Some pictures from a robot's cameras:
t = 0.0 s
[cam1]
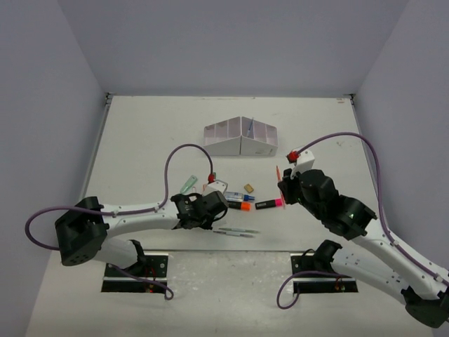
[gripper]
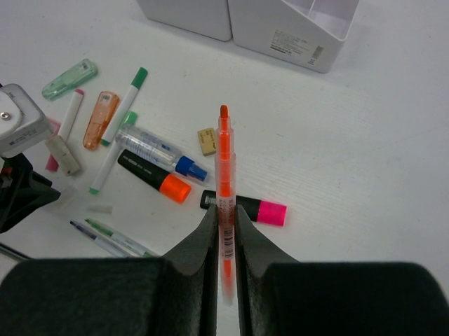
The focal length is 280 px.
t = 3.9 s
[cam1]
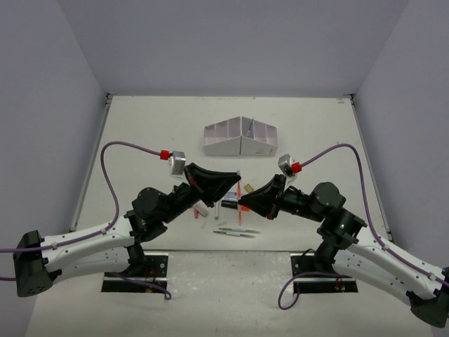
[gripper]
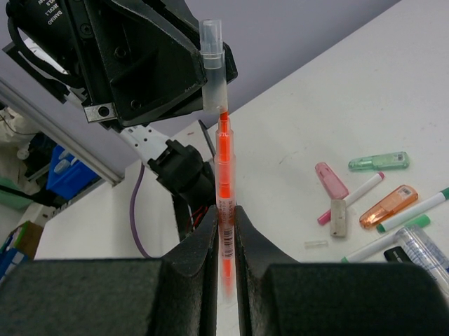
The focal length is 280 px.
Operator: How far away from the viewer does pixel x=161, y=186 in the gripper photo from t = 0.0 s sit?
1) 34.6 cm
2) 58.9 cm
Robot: 1
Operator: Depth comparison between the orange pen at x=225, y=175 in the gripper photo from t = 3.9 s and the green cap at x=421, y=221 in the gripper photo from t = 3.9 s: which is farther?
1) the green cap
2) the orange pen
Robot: 1
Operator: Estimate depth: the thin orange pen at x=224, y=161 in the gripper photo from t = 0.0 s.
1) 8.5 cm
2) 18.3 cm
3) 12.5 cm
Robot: 3
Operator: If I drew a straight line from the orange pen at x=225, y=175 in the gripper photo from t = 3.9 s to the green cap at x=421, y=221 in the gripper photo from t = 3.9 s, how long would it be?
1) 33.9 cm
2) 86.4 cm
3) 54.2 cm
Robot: 1
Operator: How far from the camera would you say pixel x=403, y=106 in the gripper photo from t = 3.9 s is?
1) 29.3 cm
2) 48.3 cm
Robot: 2
